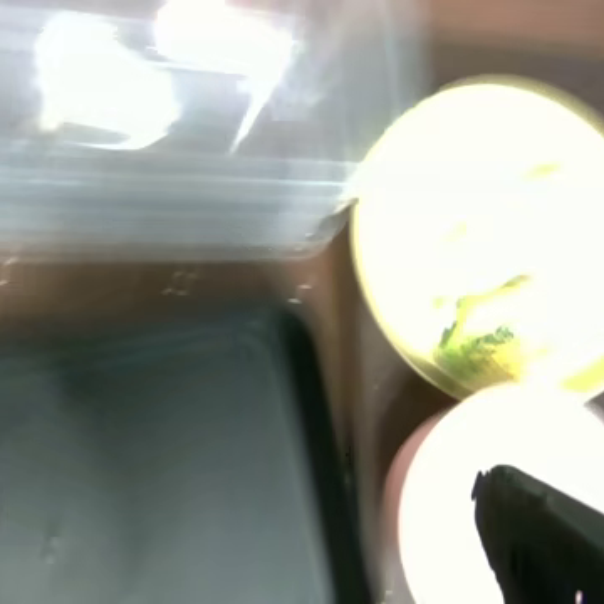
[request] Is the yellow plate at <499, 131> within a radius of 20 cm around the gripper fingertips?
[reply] No.
